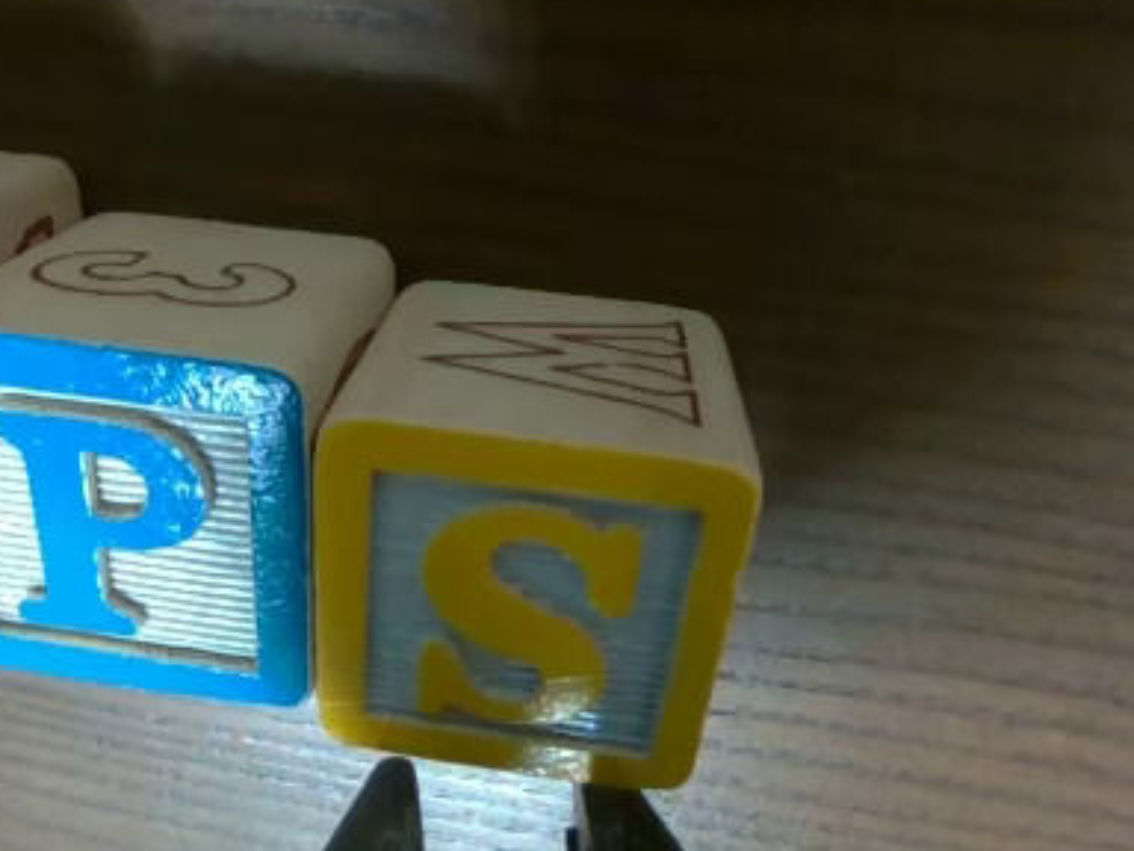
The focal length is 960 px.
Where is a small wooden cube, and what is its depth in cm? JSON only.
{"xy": [538, 459], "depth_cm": 6.2}
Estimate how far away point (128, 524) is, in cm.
6.7
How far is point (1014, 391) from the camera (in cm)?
8.6
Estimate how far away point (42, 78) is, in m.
0.085
